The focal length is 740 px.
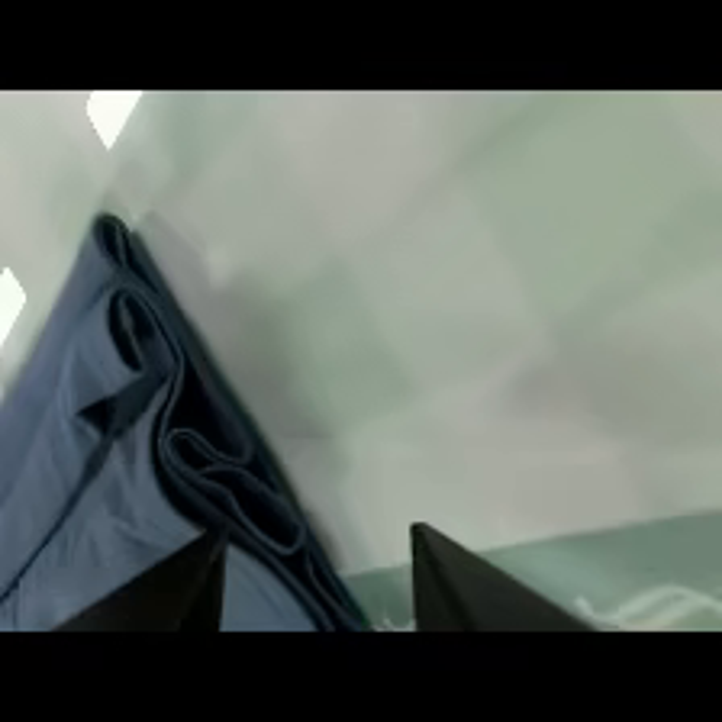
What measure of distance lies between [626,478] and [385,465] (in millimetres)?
69

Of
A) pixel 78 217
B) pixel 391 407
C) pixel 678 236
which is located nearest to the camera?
pixel 678 236

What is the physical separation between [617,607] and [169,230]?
16.9 centimetres

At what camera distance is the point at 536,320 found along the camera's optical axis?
0.507 feet

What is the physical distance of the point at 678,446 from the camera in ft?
0.466

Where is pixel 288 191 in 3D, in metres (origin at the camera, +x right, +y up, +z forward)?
(-0.007, 0.055, 0.193)

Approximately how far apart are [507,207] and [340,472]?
3.83 inches

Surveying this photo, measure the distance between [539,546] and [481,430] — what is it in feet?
0.100

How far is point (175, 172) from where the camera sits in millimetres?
225

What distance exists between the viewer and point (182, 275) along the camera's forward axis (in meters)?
0.243

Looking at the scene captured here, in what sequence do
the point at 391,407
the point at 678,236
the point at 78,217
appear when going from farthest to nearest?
the point at 78,217
the point at 391,407
the point at 678,236

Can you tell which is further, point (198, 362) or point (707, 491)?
point (198, 362)

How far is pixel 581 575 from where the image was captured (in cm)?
16.9

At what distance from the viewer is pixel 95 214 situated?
26.3 cm

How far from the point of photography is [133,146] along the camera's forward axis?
233 mm

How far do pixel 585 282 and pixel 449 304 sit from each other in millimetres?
33

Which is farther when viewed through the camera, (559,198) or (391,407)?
(391,407)

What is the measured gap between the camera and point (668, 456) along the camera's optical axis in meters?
0.144

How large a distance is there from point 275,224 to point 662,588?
12.9 cm

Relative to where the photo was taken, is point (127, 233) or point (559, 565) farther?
point (127, 233)

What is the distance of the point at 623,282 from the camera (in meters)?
0.139

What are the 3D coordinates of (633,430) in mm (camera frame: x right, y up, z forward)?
(64, -6, 148)

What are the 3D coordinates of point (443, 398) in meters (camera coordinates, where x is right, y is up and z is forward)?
(0.032, 0.001, 0.180)
